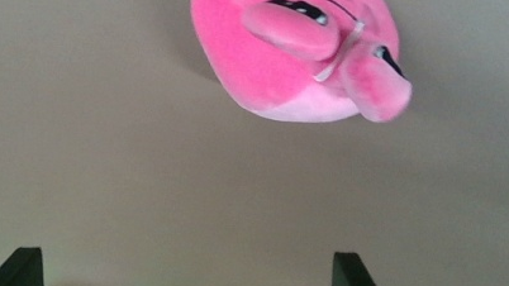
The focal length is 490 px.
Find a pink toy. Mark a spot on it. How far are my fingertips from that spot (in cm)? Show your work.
Where the fingertips would meet: at (188, 281), depth ≈ 16.4 cm
Pink toy: at (298, 34), depth ≈ 29.3 cm
Forward = object depth - fingertip depth = 29.3 - 16.4 = 12.9 cm
Right of the fingertips ≈ 5.7 cm
Down from the fingertips ≈ -9.9 cm
Total distance = √(forward² + right² + down²) = √(12.9² + 5.7² + (-9.9)²) = 17.2 cm
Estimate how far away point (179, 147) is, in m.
0.52
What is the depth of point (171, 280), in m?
0.59
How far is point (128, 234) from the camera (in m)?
0.57
